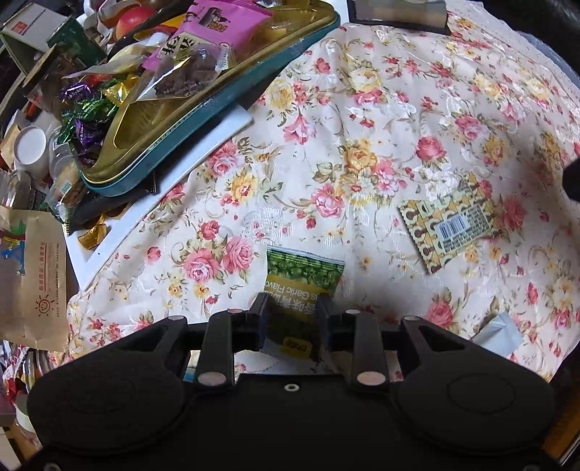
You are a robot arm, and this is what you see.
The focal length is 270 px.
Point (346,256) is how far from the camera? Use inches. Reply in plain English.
Along the camera's viewing axis, point (346,256) is 7.1 inches out.
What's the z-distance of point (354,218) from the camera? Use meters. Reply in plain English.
Seen from the camera, point (354,218) lies at a depth of 0.185 meters.
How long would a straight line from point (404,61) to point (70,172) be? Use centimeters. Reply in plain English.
The estimated distance from point (70,172) to point (404,61) is 34.1 centimeters.
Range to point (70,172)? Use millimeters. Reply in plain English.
The distance between the lens and point (70,172) is 194 millimeters.
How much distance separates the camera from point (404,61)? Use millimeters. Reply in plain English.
In this image, the depth of point (404,61) is roughly 200 millimeters.
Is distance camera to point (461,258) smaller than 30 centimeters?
Yep
